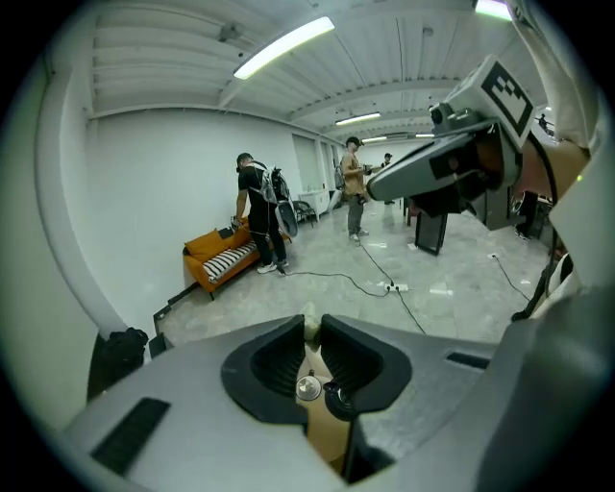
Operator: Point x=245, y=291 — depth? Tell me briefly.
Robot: Close to 5.7 feet.
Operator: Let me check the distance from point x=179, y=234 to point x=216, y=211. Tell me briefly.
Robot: About 2.4 feet apart.
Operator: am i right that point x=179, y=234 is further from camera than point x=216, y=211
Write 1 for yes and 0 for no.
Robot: 0
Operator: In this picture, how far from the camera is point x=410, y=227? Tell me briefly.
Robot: 8.7 feet from the camera.
